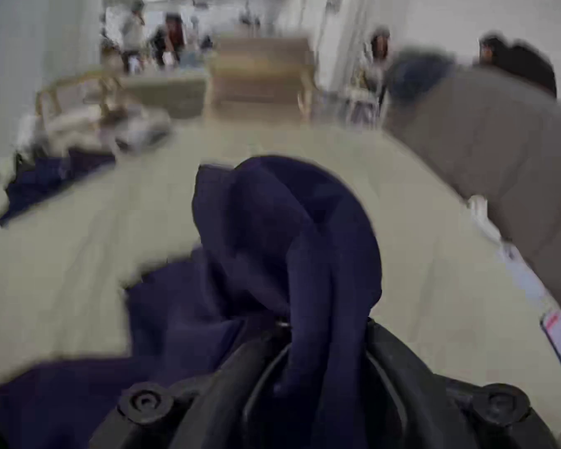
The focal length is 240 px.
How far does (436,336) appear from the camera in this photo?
0.225 metres

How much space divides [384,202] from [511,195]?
0.330 meters

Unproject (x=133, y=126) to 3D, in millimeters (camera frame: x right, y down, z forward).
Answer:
(-423, -259, 552)

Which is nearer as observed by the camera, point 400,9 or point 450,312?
point 450,312

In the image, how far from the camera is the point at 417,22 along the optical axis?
1672 mm

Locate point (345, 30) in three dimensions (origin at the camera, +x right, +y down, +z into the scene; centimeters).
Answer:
(77.3, -274.7, 248.0)

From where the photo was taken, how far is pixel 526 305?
0.230 meters

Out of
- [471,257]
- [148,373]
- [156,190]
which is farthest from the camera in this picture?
[156,190]

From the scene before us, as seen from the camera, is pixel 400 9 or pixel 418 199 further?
pixel 400 9

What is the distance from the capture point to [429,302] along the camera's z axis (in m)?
0.261

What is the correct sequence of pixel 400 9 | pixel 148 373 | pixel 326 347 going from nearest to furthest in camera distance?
1. pixel 326 347
2. pixel 148 373
3. pixel 400 9

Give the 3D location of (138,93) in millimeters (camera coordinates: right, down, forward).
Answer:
(-1153, -962, 1457)

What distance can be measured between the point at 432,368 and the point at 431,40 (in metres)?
2.830

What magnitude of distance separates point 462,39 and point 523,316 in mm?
2395

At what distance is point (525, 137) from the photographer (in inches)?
11.40

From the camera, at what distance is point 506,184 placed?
36.5 centimetres

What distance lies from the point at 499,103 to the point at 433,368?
0.585 meters

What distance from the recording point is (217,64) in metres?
0.822

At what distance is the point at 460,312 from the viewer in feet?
0.798

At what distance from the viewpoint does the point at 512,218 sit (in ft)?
1.180

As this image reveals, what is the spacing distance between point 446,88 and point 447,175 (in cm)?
26.3

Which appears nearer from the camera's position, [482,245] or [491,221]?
[482,245]

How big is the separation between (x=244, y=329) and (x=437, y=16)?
9.698ft
